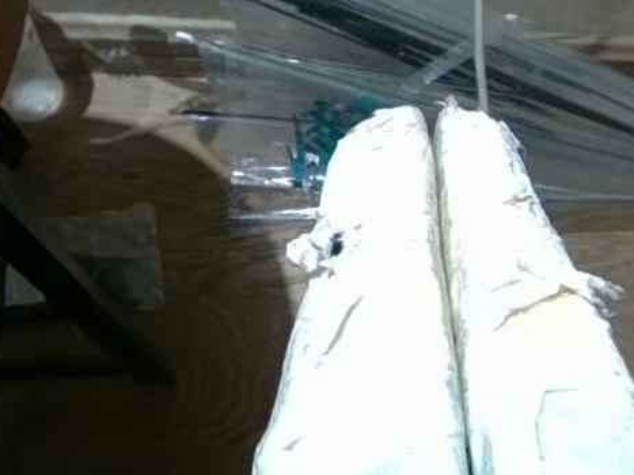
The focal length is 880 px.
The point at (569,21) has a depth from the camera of 775 mm.
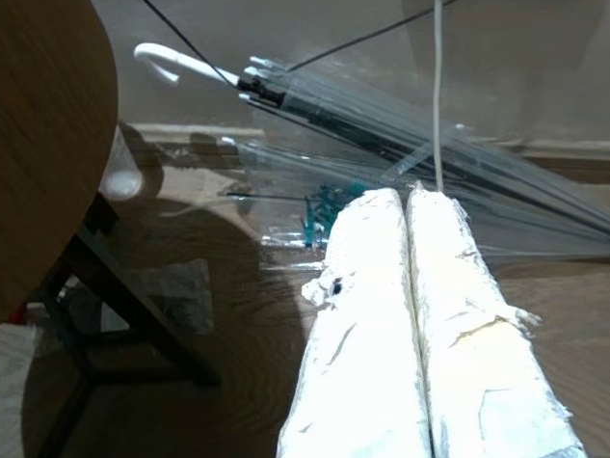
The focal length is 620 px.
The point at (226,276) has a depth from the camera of 799 mm.
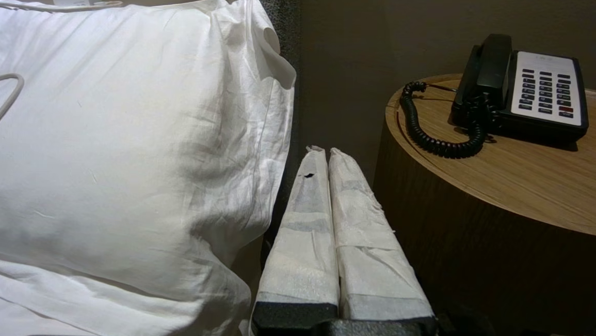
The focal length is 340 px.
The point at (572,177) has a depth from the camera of 367 mm.
